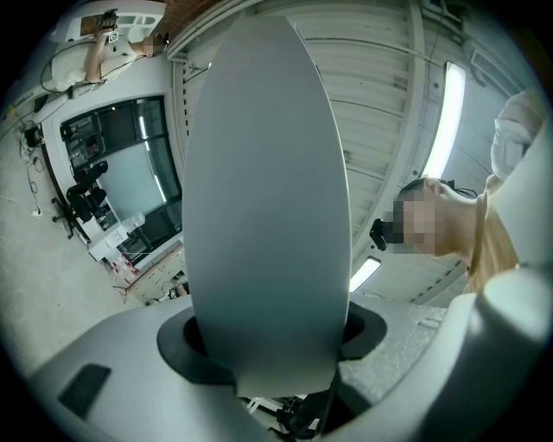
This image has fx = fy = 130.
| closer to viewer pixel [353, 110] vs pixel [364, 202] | pixel [353, 110] |
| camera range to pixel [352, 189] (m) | 1.80 |
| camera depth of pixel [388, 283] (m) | 2.26 |
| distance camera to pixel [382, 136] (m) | 1.22 |
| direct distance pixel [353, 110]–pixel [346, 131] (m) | 0.30 |
